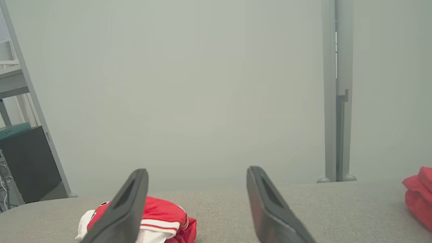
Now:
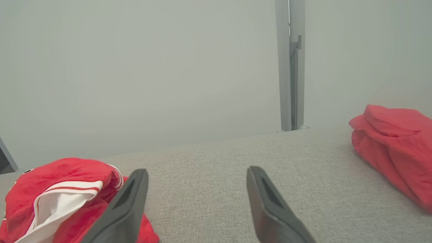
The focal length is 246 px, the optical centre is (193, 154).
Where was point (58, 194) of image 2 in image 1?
[143, 230]
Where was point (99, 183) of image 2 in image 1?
[177, 224]
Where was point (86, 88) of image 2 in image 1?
[141, 126]
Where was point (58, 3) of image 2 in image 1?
[128, 54]
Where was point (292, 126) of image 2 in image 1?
[337, 174]
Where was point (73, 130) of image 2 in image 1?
[125, 162]
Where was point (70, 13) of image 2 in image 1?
[136, 63]
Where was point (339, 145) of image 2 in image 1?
[392, 203]
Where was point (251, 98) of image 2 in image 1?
[295, 144]
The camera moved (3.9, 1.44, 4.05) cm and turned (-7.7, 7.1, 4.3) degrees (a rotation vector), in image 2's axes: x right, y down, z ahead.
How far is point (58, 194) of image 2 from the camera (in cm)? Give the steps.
In image 1: (143, 230)
Lens distortion: small
With the camera's turn undone = (143, 230) rotated by (7.7, -7.1, -4.3) degrees = (117, 201)
Disparity in x = 117 − 58 = 59 px
Pixels from centre = 117 − 193 = -76 px
Depth = (focal length × move right − pixels from centre × move ahead) ÷ disparity = (246 × 3.9 − (-76) × 4.05) ÷ 59 = (959.4 − (-307.8)) ÷ 59 = 1267.2 ÷ 59 = 21.5 cm
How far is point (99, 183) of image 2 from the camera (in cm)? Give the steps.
In image 1: (177, 224)
Lens distortion: small
With the camera's turn undone = (177, 224) rotated by (7.7, -7.1, -4.3) degrees = (151, 192)
Disparity in x = 151 − 99 = 52 px
Pixels from centre = 151 − 193 = -42 px
Depth = (focal length × move right − pixels from centre × move ahead) ÷ disparity = (246 × 3.9 − (-42) × 4.05) ÷ 52 = (959.4 − (-170.1)) ÷ 52 = 1129.5 ÷ 52 = 21.7 cm
